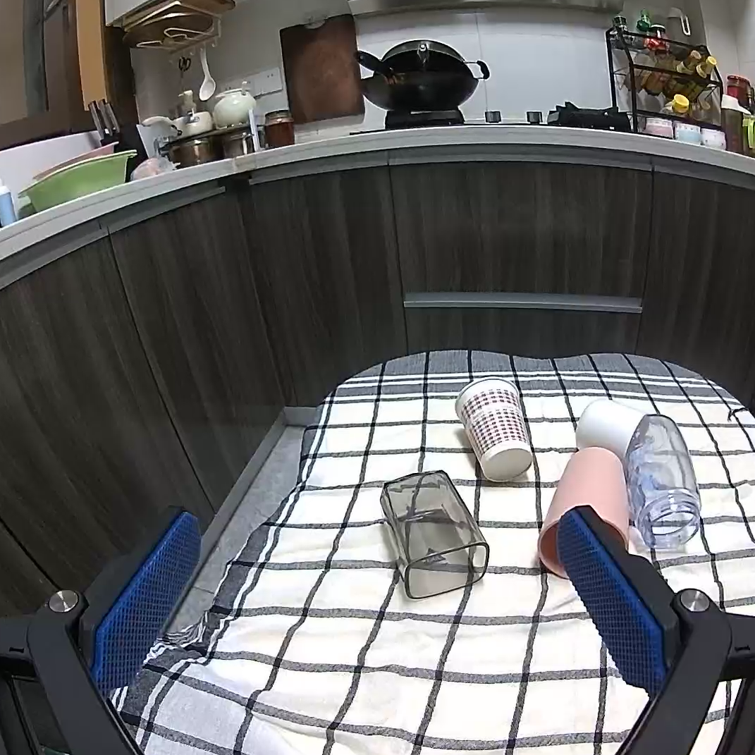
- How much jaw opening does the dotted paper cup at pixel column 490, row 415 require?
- About 6.1 centimeters
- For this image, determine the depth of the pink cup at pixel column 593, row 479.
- About 32.2 centimeters
